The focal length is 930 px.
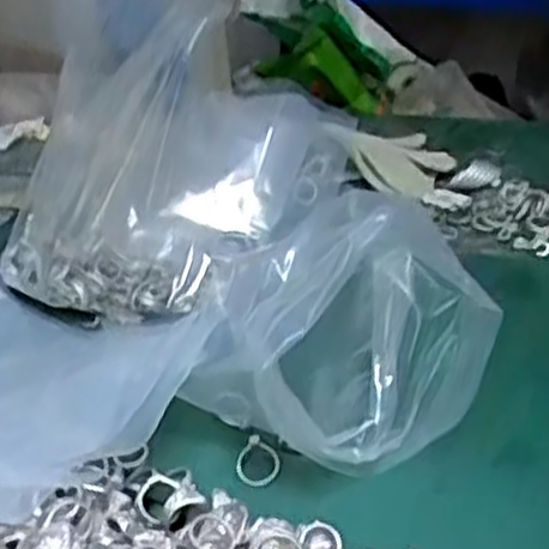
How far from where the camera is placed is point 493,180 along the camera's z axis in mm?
799

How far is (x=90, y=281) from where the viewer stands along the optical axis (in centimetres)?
69.0

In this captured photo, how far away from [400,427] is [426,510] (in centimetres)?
5.0

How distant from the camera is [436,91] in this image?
1968mm

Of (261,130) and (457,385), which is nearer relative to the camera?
(457,385)

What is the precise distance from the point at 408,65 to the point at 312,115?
1116 mm

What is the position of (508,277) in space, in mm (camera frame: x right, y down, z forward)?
(171, 2, 684)

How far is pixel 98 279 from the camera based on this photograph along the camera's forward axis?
693 millimetres

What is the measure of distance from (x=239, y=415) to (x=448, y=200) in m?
0.300

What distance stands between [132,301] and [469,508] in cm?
29.7

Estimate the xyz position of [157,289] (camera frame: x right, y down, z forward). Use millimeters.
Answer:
(-87, 11, 694)

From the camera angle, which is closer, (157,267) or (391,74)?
(157,267)

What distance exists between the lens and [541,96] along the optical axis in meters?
2.331

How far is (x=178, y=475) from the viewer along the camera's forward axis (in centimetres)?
54.3

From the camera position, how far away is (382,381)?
1.764 ft

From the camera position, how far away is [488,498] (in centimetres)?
52.7

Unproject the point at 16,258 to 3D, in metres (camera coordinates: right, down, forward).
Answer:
(-0.200, -0.012, 0.722)

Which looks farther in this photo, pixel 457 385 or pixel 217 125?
pixel 217 125

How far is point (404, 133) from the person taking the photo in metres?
0.854

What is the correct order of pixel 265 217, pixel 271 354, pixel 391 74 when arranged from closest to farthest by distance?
pixel 271 354, pixel 265 217, pixel 391 74

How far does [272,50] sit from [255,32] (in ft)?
0.179

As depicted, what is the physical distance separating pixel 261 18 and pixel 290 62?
398mm

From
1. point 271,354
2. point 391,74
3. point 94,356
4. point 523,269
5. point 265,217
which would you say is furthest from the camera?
point 391,74
